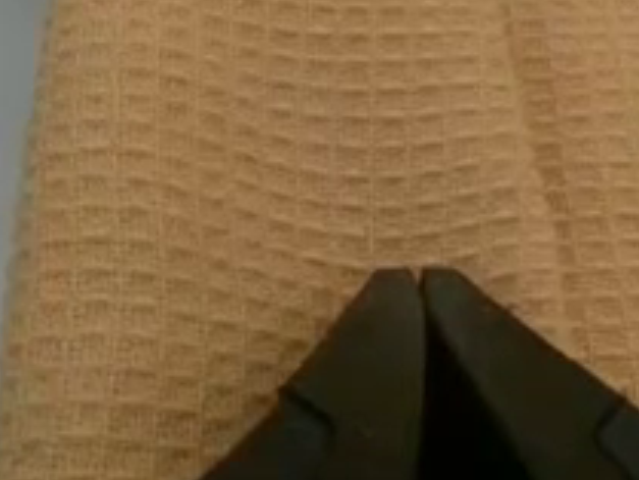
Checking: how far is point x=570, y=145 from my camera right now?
13 cm.
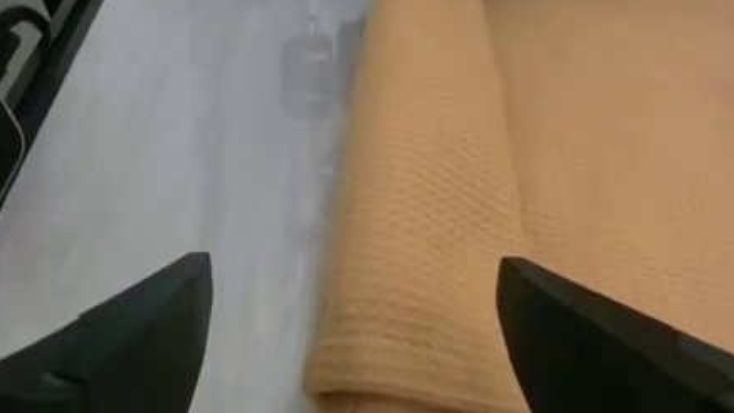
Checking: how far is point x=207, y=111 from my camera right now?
19 cm.
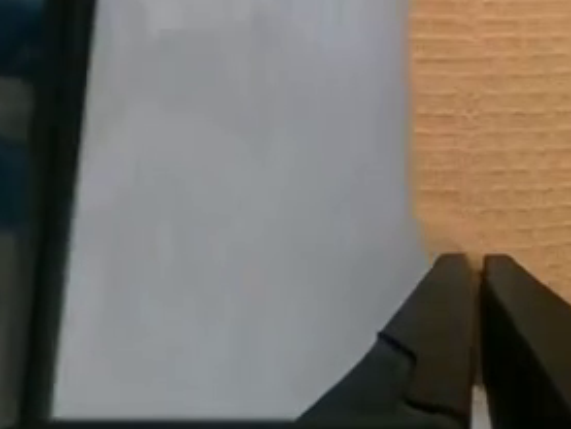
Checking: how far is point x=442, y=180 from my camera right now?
13 cm.
